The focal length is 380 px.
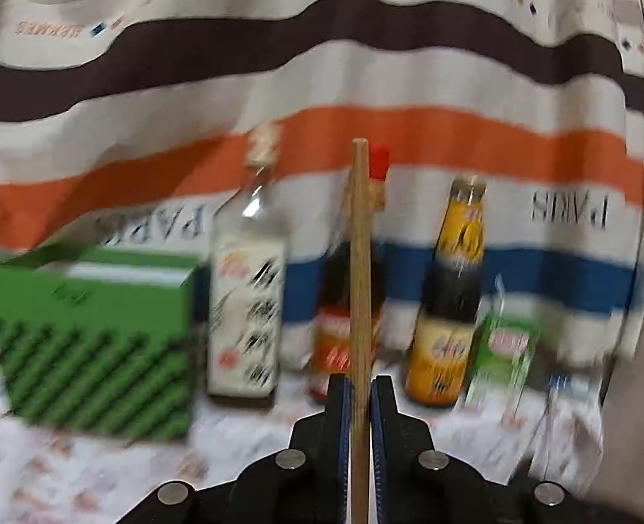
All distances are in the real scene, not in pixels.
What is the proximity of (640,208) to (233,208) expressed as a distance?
1.589 feet

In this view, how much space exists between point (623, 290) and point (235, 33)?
1.763 feet

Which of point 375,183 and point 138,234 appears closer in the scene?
point 375,183

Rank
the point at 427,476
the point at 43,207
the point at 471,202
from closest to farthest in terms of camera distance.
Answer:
the point at 427,476
the point at 43,207
the point at 471,202

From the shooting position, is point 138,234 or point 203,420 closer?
point 203,420

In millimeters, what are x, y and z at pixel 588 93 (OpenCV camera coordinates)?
(289, -195, 312)

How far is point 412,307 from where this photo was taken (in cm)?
38.2

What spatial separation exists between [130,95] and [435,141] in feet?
0.939

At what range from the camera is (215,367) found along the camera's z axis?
0.317 metres

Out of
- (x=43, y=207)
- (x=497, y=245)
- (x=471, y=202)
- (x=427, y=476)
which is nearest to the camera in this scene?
(x=427, y=476)

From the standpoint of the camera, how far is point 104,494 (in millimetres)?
269

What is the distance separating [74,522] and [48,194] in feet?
1.081

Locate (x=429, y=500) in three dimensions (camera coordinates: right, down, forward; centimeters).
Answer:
(2.2, 5.0, 6.5)

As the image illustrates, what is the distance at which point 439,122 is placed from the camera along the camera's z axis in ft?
1.127

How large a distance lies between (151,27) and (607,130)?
0.454m

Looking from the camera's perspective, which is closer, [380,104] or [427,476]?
[427,476]

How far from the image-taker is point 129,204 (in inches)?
13.83

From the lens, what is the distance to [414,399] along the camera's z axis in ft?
1.223

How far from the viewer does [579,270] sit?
33.4 centimetres

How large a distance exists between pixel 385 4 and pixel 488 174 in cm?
22.0

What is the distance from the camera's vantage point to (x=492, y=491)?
63 millimetres

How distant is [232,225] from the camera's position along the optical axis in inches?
12.06

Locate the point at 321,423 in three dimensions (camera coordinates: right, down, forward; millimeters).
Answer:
(-1, 42, 92)
